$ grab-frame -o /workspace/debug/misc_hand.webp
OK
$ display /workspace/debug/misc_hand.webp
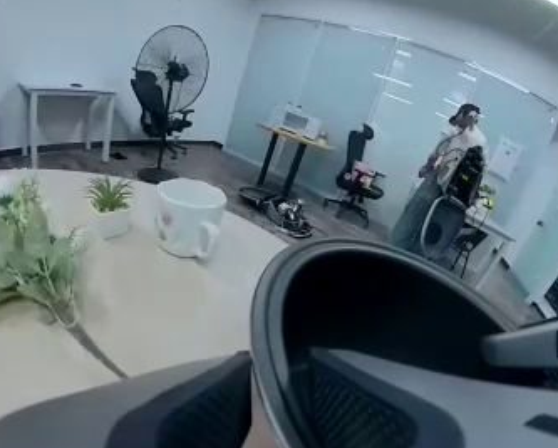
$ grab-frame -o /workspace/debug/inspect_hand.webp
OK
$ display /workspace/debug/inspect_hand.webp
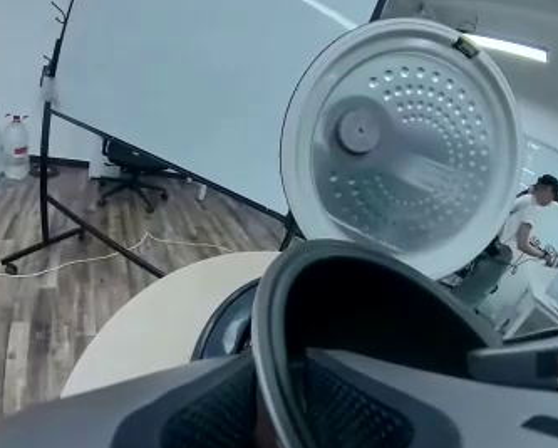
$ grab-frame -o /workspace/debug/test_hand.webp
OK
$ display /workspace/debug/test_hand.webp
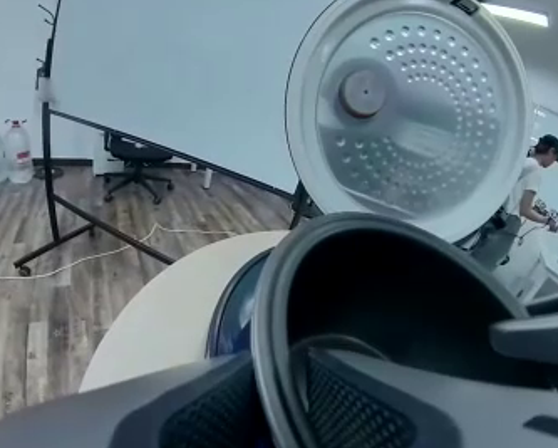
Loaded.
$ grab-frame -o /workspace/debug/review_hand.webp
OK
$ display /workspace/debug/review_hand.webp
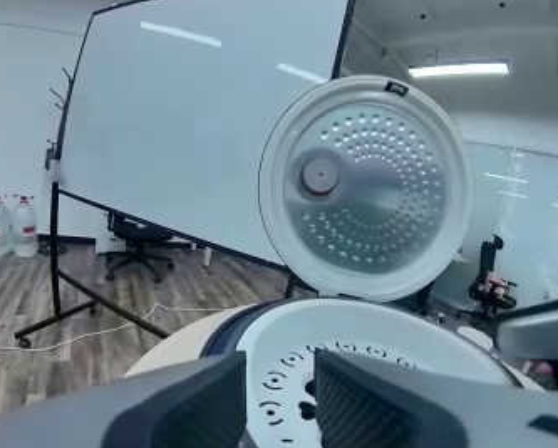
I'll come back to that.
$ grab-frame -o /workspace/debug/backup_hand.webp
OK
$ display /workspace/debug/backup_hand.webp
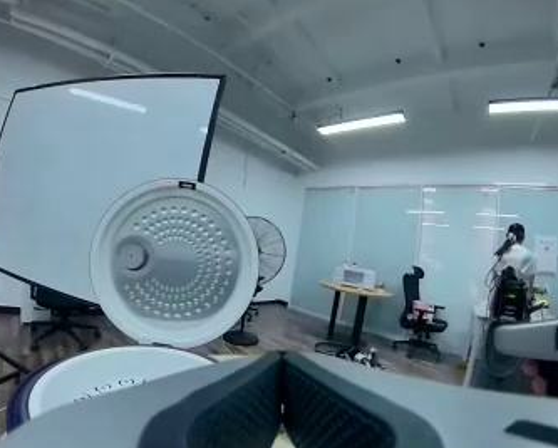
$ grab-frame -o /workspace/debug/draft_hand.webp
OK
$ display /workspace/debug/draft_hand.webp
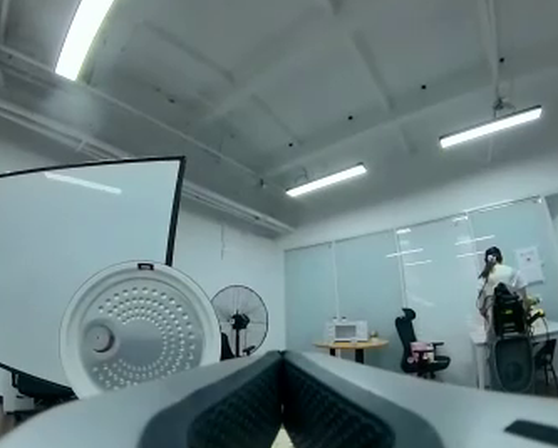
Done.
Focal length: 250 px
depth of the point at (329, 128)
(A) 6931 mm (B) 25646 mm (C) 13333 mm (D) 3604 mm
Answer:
(D)
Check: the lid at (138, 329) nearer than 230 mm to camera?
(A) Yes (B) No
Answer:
(B)
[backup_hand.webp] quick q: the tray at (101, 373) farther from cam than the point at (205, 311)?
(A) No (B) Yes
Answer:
(A)
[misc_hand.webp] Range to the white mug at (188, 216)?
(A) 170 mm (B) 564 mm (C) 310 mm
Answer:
(C)
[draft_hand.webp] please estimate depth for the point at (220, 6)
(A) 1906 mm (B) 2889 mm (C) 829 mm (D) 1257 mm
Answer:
(A)
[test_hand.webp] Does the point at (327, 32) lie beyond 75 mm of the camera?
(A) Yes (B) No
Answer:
(A)
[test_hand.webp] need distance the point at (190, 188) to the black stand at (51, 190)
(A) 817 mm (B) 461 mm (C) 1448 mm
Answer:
(C)
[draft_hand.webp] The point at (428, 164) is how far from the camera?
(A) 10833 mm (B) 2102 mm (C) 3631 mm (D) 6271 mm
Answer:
(C)
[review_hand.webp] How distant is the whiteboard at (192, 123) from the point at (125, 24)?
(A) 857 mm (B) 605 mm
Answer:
(B)
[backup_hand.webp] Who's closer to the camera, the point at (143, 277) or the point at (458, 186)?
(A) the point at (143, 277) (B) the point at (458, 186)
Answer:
(A)
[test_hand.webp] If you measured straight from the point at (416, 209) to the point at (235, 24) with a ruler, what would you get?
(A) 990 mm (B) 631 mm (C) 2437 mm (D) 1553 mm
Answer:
(B)
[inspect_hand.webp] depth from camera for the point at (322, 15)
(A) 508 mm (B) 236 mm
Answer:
(A)
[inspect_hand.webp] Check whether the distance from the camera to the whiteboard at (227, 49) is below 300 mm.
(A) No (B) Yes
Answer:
(A)
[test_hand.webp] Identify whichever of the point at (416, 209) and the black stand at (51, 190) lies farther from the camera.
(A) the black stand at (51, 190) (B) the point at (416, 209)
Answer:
(A)
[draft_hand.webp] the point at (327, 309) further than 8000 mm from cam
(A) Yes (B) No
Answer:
(B)
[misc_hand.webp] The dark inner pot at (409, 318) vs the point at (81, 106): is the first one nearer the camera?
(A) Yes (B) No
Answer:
(A)
